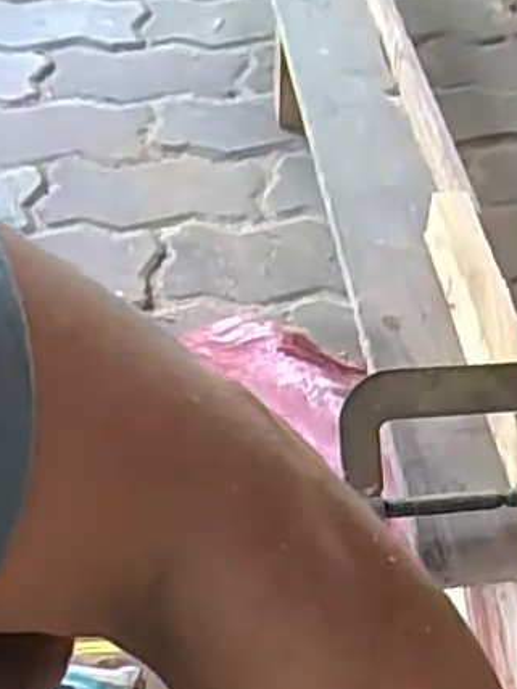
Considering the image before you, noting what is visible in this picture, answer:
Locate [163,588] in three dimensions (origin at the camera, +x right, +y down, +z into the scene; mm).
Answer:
(-22, 55, 212)

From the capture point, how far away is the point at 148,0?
1.304m

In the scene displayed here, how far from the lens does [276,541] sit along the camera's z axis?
0.217 metres

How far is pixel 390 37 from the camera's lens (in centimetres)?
100.4

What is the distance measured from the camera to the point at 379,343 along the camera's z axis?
0.699 metres

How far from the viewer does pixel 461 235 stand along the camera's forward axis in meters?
0.708

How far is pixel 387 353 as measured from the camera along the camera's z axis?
0.693 meters

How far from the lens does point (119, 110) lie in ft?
3.678

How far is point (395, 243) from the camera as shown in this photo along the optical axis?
0.772 meters

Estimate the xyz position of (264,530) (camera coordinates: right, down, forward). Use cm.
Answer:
(0.1, 4.3, 21.7)

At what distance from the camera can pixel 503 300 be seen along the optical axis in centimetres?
65.5

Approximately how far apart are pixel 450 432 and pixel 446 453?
0.014 m

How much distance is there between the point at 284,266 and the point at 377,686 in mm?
728

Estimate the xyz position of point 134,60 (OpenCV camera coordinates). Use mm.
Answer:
(-137, -318, 1205)
